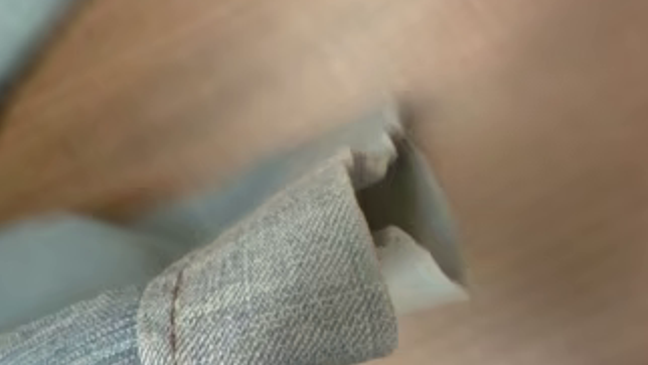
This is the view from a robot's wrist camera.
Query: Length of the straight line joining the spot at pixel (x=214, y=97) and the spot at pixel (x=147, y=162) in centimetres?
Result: around 4.6 cm
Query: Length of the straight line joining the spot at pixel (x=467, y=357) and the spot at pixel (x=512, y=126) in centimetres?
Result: around 10.1 cm
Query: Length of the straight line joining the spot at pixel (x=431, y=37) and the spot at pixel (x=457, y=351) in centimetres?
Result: around 13.5 cm
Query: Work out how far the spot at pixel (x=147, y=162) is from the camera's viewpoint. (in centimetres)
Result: around 30.6 cm
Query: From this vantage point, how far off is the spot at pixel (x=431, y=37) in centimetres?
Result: around 28.1 cm
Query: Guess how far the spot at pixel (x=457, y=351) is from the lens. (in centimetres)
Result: around 29.7 cm
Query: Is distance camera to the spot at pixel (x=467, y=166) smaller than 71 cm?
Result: yes
